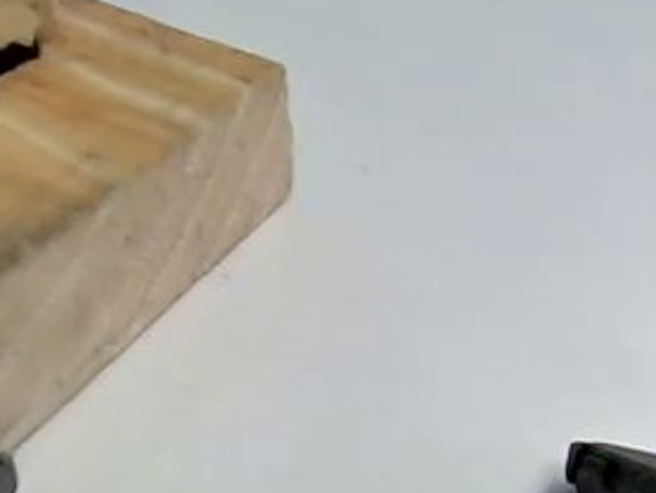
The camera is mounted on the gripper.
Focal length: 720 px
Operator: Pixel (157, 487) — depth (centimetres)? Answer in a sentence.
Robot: Pixel (157, 487) sits about 9.6 cm away.
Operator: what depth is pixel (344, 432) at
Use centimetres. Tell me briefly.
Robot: 10.2 cm or so.
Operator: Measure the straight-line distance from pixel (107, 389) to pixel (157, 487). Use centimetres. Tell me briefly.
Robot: Estimated: 2.0 cm.
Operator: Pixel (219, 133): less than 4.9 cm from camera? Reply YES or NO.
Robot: NO
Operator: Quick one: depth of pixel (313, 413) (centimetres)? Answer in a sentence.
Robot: The depth is 10.5 cm.
